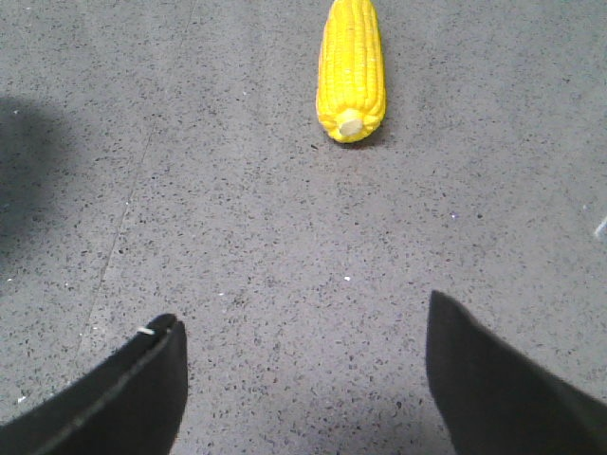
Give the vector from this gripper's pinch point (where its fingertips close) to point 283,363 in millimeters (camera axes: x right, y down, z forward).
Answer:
(-13, 48, 139)

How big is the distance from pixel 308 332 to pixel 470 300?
0.10m

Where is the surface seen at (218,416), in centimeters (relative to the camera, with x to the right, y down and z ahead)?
(-4.2, 10.2, 24.0)

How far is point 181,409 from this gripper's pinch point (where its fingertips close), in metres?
0.03

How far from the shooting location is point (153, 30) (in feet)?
1.41

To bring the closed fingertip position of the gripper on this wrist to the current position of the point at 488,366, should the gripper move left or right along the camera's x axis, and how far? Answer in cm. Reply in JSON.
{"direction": "right", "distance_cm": 3.1}

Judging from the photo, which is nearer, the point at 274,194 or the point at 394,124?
the point at 274,194

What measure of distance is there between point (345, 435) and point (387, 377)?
0.04 m

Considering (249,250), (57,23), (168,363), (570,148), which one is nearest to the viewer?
(168,363)

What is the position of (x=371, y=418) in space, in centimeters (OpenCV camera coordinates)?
(3.6, 10.3, 24.0)

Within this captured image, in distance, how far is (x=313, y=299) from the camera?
0.28 m

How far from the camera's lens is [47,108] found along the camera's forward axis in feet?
1.20

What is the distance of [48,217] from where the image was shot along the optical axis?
30.9cm

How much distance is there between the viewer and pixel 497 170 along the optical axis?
338mm

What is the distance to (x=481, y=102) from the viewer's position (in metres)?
0.38

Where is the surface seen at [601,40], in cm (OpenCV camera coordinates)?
(27.5, -16.1, 42.9)

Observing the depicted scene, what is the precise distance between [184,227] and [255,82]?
5.90 inches

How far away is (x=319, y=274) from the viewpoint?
0.29m

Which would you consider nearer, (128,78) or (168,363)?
(168,363)

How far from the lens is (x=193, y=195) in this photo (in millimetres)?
321

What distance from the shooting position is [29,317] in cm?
27.0

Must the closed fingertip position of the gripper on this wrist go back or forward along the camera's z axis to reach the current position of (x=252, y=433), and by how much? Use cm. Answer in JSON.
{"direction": "forward", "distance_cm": 11.9}

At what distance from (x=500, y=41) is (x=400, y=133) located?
156 mm

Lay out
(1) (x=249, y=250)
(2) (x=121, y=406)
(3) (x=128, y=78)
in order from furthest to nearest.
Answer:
(3) (x=128, y=78) > (1) (x=249, y=250) > (2) (x=121, y=406)

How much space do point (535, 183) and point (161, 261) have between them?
260mm

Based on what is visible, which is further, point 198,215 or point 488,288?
point 198,215

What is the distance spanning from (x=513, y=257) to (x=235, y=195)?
0.607 ft
